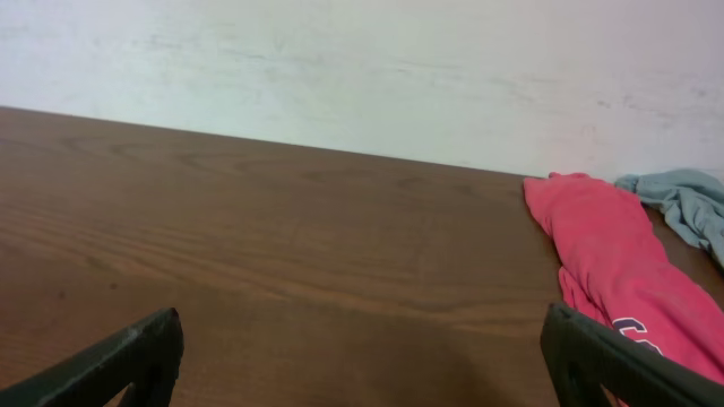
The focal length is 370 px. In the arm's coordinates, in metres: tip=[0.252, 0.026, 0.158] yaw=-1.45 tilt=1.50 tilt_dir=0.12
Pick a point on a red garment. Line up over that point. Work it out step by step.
Red garment: at (625, 286)
Spot straight below the gripper: below the image
Error right in the image ≈ 0.246 m
Error up in the image ≈ 0.187 m
Image right, in the arm's axes = (cos(yaw), sin(yaw)) = (cos(-1.45), sin(-1.45)) = (0.121, -0.993)
Image up, in the arm's axes = (-sin(yaw), cos(yaw)) = (0.993, 0.121)
Move = error right · image right + error up · image up = 0.246 · (0.121, -0.993) + 0.187 · (0.993, 0.121) = (0.215, -0.222) m
Target = tip + move = (0.252, 0.026) + (0.215, -0.222) = (0.467, -0.196) m
Distance to move = √(0.215² + (-0.222)²) = 0.309 m
Lined up already (within 0.02 m)? 0.309 ≥ 0.02, so no
